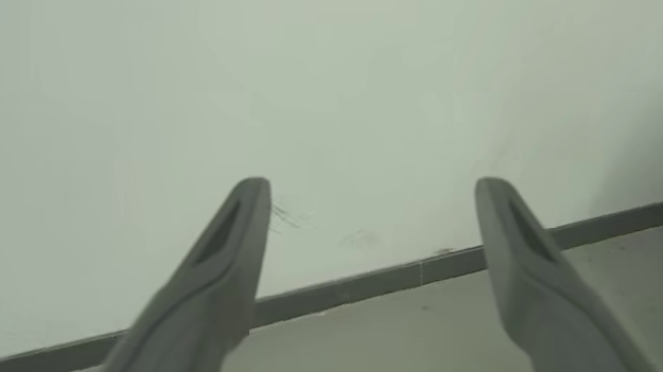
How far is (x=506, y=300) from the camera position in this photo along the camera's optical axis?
90 mm

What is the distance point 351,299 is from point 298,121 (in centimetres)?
27.7

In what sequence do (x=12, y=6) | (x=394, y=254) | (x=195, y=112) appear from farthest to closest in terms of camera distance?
(x=394, y=254) > (x=195, y=112) > (x=12, y=6)

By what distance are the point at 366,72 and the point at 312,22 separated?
0.237 ft

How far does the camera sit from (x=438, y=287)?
68.3 cm

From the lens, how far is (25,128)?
47.4 centimetres

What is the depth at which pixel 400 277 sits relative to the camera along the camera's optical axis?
0.67 meters

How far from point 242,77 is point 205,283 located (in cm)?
40.5

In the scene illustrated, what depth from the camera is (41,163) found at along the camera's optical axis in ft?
1.64

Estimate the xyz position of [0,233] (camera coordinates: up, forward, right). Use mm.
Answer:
(-46, 544, -327)

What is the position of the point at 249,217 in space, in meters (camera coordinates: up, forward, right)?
(-0.006, 0.098, -0.015)

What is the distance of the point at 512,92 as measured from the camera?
1.700 feet

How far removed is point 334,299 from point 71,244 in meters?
0.30

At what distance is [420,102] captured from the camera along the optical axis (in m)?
0.51

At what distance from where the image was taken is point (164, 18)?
42.5 cm

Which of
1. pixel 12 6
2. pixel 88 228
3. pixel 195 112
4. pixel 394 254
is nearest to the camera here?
pixel 12 6

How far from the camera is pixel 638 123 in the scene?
0.57 m

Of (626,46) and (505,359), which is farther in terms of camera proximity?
(505,359)

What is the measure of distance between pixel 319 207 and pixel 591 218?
0.37 m

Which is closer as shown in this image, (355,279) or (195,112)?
(195,112)

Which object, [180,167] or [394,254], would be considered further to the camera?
[394,254]

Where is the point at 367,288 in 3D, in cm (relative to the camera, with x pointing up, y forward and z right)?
(-13.0, 67.6, 4.6)

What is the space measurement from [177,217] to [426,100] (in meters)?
0.29
